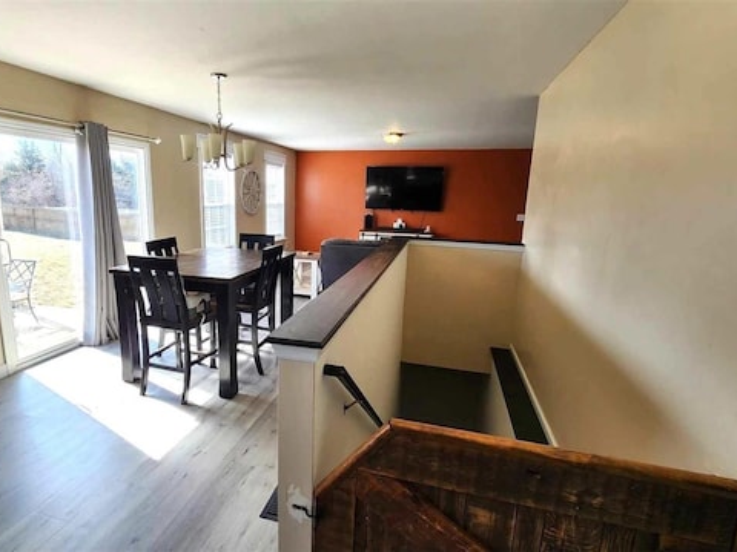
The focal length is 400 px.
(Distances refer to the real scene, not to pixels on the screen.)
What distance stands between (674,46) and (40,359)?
4453 mm

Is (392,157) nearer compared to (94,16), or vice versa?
(94,16)

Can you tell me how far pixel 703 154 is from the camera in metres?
1.32

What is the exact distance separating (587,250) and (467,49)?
1.39 m

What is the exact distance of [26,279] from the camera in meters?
3.14

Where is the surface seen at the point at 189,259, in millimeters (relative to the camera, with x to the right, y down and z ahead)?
(-1618, -144, 3451)

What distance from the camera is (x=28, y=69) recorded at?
2.84 m

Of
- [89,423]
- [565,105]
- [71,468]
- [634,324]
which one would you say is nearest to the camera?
[634,324]

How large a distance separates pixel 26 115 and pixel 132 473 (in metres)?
2.82

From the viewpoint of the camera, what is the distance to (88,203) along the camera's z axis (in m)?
3.38

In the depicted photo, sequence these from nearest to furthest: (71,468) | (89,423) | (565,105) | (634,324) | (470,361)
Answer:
(634,324), (71,468), (89,423), (565,105), (470,361)

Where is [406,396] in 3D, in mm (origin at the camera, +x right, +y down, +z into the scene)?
(376, 1318, 4499)

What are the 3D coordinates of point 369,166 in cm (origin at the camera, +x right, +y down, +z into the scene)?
(-4, -219, 813)

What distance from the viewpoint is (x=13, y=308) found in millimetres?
2923

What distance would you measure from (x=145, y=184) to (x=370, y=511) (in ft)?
13.9

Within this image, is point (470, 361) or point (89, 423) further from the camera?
point (470, 361)

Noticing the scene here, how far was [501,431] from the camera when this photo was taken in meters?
3.19

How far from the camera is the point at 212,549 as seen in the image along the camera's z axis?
1681mm

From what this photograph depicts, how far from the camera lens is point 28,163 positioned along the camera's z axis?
9.88ft

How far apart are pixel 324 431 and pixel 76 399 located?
2.37 metres

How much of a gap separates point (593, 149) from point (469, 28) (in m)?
0.91

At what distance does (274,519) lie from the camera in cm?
185
